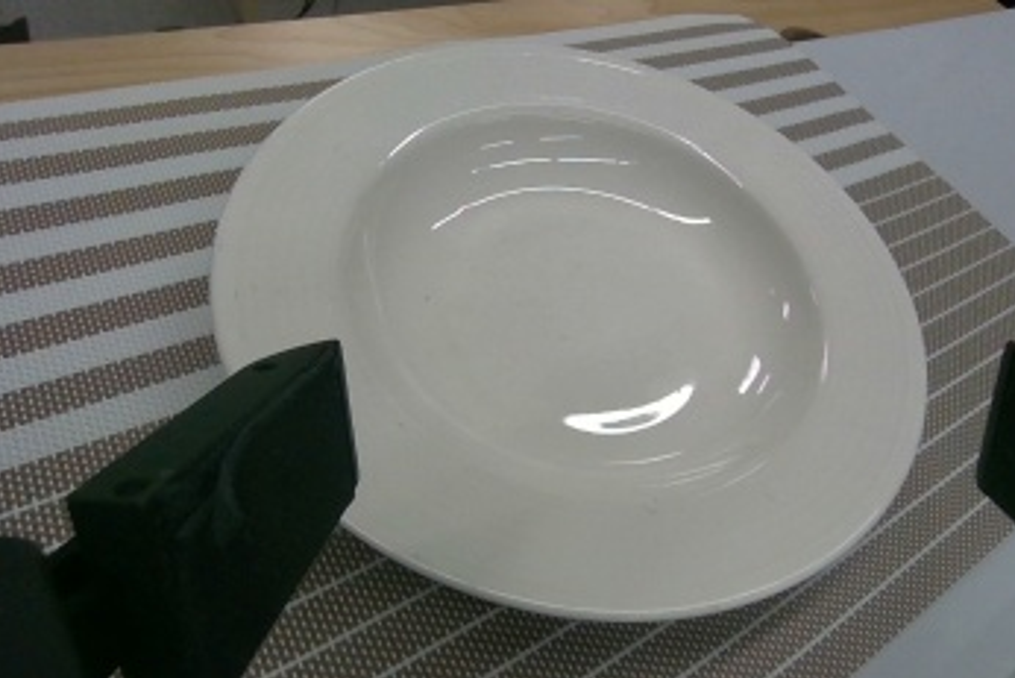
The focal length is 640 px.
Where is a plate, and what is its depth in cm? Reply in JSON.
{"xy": [596, 277], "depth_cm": 22.8}
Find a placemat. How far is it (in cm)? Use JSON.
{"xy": [107, 168], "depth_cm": 21.5}
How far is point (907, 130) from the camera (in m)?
0.347
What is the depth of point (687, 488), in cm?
17.1
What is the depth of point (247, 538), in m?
0.064
